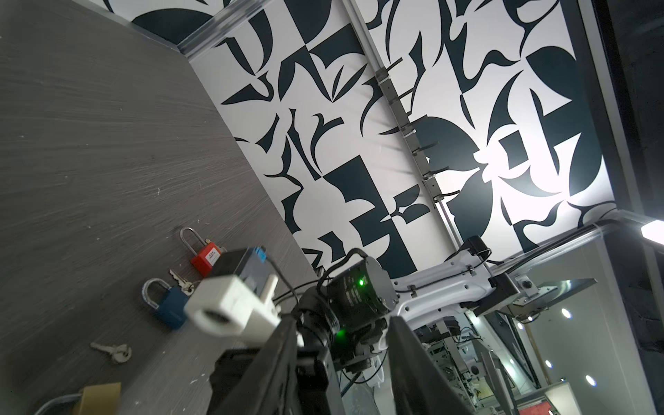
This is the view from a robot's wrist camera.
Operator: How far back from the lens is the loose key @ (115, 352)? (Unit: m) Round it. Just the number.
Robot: 0.23
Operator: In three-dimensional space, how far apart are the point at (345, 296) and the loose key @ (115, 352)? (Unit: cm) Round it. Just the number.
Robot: 23
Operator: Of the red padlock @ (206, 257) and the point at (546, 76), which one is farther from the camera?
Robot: point at (546, 76)
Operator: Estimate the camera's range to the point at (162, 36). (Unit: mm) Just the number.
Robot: 580
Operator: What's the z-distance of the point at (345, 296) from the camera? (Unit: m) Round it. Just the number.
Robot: 0.23
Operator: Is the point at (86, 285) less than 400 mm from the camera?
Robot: Yes.
